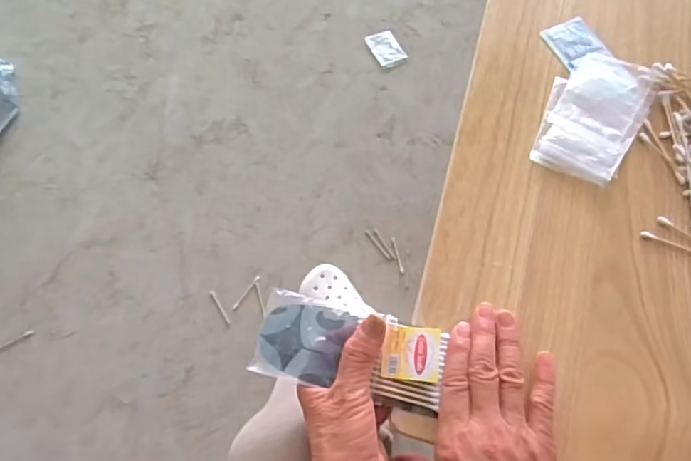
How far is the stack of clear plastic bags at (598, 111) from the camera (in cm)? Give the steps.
Edge pixels: (615, 58), (571, 176)
Physical size ~ 11.6 cm
Size in pixels = sqrt((615 - 571)**2 + (176 - 58)**2) = 126 px
Focal length ~ 510 px
Distance from the camera = focal length * physical size / size in pixels = 510 * 11.6 / 126 = 47.0 cm
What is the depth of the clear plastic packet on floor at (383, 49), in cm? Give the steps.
Edge pixels: (375, 34), (397, 65)
Physical size ~ 8.8 cm
Size in pixels = sqrt((397 - 375)**2 + (65 - 34)**2) = 38 px
Distance from the camera = focal length * physical size / size in pixels = 510 * 8.8 / 38 = 118.1 cm
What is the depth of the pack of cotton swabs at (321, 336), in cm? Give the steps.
Edge pixels: (261, 326), (443, 372)
Physical size ~ 14.1 cm
Size in pixels = sqrt((443 - 261)**2 + (372 - 326)**2) = 188 px
Distance from the camera = focal length * physical size / size in pixels = 510 * 14.1 / 188 = 38.2 cm
